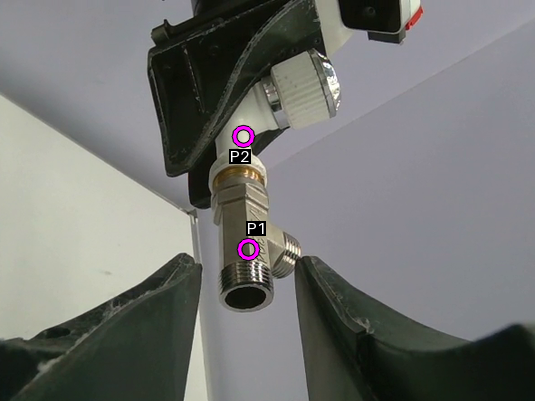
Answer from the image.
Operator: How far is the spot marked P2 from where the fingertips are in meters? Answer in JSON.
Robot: {"answer_m": 0.081}
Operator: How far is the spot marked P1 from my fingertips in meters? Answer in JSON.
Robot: {"answer_m": 0.006}
